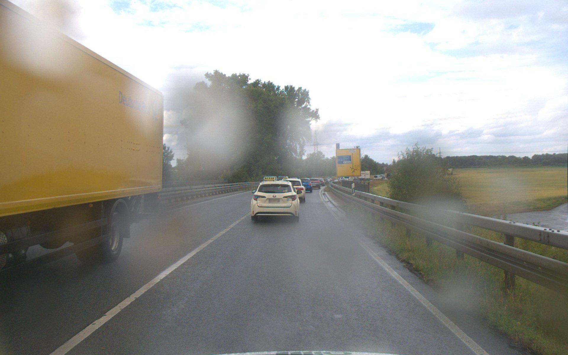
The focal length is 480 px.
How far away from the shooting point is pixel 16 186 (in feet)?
17.5

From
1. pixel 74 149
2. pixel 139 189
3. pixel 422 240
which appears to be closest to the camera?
pixel 74 149

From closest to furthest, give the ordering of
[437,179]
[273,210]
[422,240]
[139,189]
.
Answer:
[139,189], [422,240], [273,210], [437,179]

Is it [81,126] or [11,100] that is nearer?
[11,100]

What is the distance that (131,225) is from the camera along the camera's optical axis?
31.7 feet

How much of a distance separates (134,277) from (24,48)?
3.56 metres

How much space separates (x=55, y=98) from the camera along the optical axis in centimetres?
610

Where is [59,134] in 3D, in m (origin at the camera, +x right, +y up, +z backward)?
(-2.96, 0.49, -6.15)

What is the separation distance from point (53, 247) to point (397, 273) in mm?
5167

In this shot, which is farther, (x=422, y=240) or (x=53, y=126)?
(x=422, y=240)

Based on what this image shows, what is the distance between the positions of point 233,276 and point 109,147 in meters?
2.92

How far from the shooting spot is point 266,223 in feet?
55.3

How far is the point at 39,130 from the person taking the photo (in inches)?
227

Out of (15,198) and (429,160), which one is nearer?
(15,198)

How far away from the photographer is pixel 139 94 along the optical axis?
948cm

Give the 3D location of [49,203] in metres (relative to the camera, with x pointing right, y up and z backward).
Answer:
(-3.04, -0.36, -6.08)

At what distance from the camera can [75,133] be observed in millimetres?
6732

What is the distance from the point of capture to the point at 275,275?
767 cm

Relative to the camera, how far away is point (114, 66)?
8.08 metres

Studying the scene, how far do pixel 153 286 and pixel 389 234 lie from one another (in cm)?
736

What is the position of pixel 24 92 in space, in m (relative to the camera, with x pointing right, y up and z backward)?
(-2.99, 0.89, -5.42)

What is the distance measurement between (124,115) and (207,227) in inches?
281

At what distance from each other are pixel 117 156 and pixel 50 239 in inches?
107
